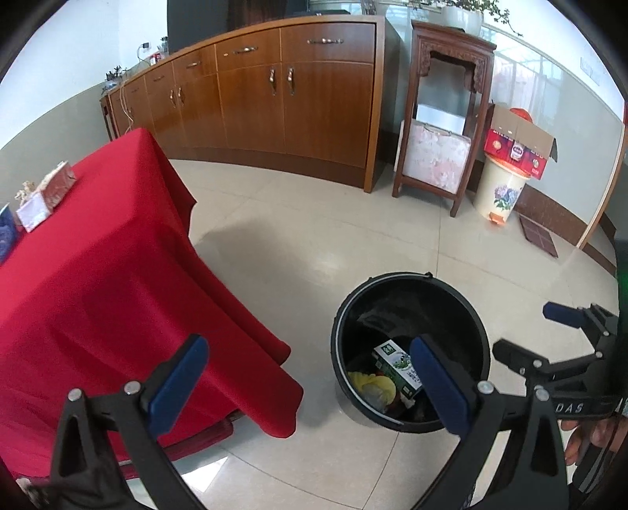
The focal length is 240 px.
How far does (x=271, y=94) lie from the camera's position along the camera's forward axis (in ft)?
2.77

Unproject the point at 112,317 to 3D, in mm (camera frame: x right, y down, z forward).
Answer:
(-127, 32, 115)

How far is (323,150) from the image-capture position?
0.96 m

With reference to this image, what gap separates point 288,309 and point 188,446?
0.41 m

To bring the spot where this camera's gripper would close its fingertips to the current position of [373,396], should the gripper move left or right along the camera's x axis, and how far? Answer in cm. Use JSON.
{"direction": "right", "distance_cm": 11.6}

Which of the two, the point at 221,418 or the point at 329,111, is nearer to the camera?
the point at 221,418

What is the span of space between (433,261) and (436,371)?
73.8 cm

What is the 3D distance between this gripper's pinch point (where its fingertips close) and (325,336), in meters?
0.45

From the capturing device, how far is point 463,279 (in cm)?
66.4

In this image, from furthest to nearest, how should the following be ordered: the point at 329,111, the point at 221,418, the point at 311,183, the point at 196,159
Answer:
1. the point at 196,159
2. the point at 311,183
3. the point at 329,111
4. the point at 221,418

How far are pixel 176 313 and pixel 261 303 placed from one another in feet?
1.60

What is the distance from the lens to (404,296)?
38.8 cm

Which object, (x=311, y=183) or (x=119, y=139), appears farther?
(x=311, y=183)

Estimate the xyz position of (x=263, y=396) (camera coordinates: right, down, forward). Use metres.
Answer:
(-0.051, 0.150, 0.248)

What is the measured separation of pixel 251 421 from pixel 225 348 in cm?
34.6

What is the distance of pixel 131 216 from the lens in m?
0.12

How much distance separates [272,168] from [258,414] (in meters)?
1.14

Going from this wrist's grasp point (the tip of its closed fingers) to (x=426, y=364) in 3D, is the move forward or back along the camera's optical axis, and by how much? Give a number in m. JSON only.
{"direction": "back", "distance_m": 0.044}

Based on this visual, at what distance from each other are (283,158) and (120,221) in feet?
3.56

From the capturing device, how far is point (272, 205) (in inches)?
36.67

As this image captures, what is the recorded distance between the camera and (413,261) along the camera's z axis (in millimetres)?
719

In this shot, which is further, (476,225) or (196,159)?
(196,159)

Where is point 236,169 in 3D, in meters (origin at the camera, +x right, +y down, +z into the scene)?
(-0.389, -0.538, 1.195)

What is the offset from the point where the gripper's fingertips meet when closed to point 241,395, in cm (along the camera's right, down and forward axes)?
(-6.6, 9.5, 8.1)

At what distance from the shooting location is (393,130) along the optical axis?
1070 millimetres

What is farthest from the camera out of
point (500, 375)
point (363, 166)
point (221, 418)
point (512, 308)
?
point (363, 166)

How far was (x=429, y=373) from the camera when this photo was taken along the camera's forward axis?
84mm
